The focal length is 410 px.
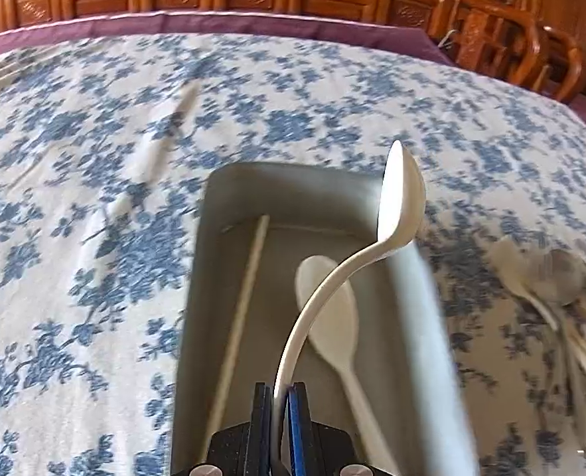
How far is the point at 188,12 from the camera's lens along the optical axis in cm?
101.2

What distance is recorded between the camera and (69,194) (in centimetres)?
28.8

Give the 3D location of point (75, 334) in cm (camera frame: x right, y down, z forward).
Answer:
(-12.6, 5.3, 20.9)

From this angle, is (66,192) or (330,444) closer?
(330,444)

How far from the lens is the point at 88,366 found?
197 mm

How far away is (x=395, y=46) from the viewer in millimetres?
984

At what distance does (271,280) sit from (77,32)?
103.5 cm

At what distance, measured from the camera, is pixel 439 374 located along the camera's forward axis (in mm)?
179

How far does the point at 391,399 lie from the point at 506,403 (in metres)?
0.081

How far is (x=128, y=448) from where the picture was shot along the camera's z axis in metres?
0.170

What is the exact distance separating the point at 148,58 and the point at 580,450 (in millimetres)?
614

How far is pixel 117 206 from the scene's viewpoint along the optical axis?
281 mm

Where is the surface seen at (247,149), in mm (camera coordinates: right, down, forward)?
(-40, -79, 354)

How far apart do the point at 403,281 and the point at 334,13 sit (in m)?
1.130

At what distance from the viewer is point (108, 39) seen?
54.0cm

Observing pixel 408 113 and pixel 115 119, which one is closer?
pixel 115 119

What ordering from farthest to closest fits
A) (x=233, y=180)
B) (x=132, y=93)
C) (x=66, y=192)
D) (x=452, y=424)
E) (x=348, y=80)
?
(x=348, y=80)
(x=132, y=93)
(x=66, y=192)
(x=233, y=180)
(x=452, y=424)
